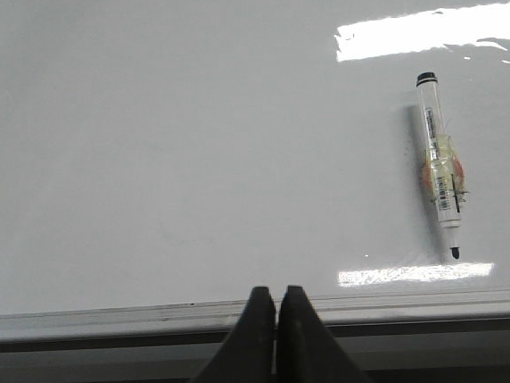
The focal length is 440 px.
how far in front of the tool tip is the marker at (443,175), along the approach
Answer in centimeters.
approx. 19.4 cm
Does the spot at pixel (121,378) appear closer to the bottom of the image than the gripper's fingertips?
yes
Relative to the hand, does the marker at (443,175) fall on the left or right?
right
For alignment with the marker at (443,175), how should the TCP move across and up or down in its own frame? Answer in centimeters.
right 12.0 cm / down 2.5 cm
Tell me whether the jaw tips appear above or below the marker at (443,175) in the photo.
below
